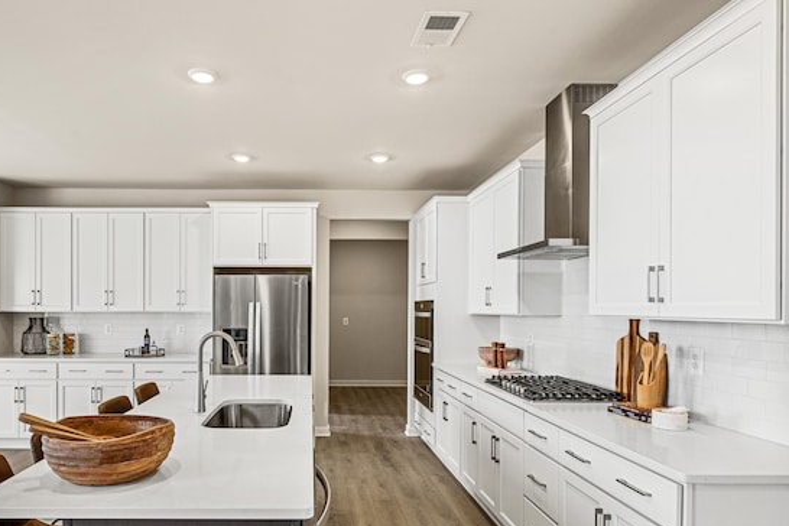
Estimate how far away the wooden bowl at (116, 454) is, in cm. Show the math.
Endpoints: (41, 446), (174, 441)
Physical span ≈ 34.0 cm
Apparent span = sqrt((174 - 41)^2 + (446 - 441)^2) = 133 px
Focal length ≈ 560 px
Distance = focal length * physical span / apparent span = 560 * 34.0 / 133 = 143.2 cm
